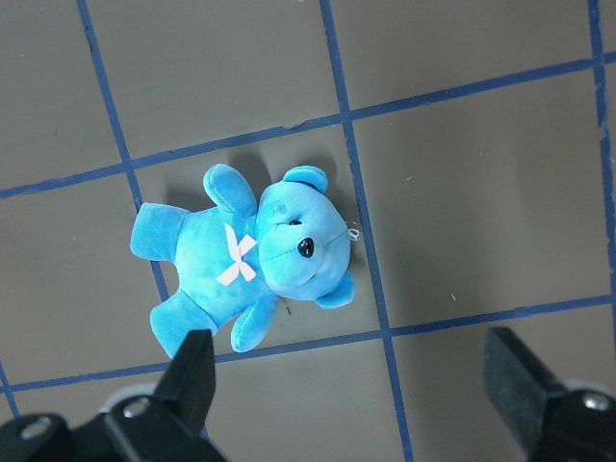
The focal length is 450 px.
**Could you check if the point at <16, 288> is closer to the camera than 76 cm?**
yes

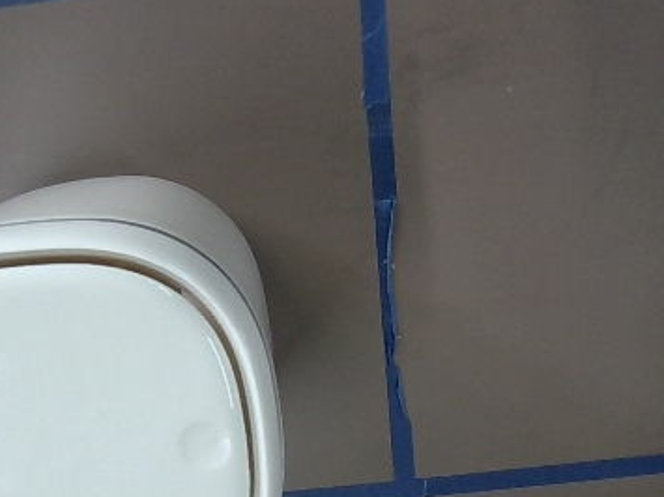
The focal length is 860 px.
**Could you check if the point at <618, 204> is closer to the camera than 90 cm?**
yes

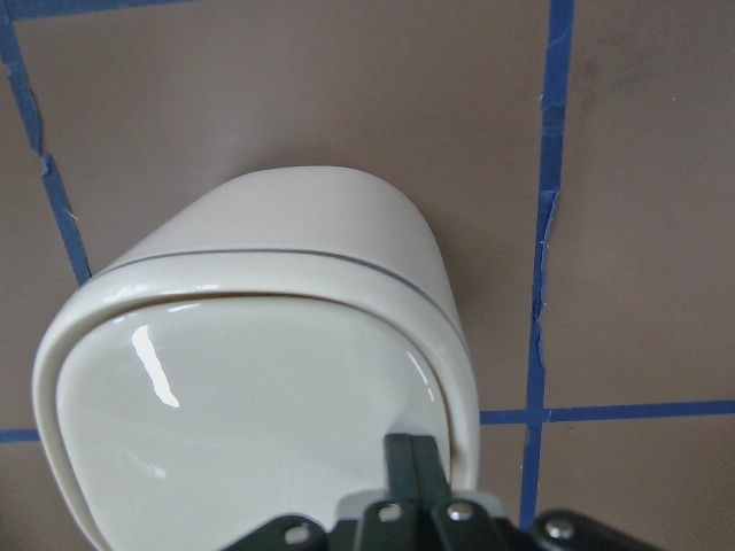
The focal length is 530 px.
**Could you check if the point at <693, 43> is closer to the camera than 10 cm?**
no

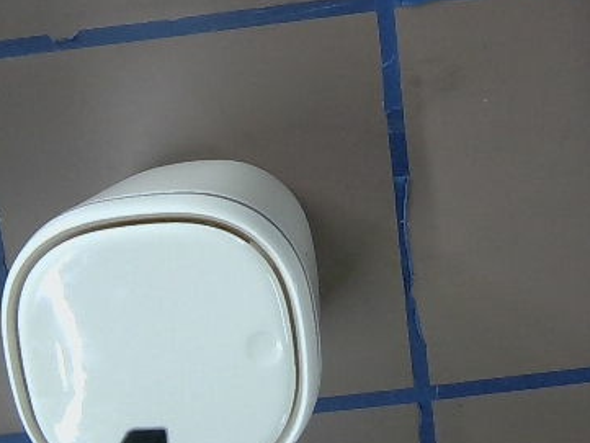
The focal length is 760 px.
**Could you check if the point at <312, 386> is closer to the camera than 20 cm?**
no

